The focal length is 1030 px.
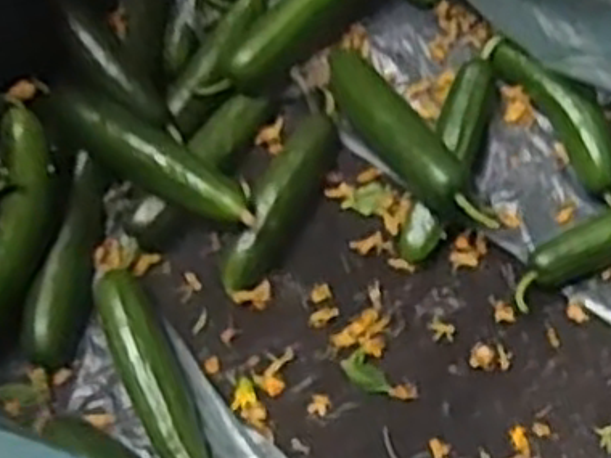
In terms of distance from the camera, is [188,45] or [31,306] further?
[188,45]

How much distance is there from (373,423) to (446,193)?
0.163 meters

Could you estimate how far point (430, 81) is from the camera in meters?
0.788

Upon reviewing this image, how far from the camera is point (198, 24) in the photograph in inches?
31.95

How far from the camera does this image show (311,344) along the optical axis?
0.719m

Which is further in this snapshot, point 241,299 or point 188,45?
point 188,45

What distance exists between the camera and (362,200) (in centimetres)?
75.6

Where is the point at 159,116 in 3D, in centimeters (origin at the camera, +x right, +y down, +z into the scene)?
(-10.2, -8.0, 76.9)

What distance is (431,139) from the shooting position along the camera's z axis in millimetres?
704

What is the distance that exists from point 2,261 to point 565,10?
0.409m

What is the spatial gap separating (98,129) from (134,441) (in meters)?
0.216

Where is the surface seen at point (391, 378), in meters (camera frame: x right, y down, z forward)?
(0.058, 0.102, 0.695)

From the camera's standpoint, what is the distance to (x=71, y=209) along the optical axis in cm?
75.5

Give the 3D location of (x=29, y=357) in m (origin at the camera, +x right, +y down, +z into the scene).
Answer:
(-0.185, 0.088, 0.730)

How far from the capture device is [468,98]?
0.740 m

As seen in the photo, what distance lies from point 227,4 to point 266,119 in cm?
9.7

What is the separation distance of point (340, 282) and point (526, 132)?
0.582 ft

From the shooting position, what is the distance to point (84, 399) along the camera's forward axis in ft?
2.413

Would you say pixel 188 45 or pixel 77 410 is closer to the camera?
pixel 77 410

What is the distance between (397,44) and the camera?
31.62 inches

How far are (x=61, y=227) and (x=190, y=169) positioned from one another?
10.6 centimetres
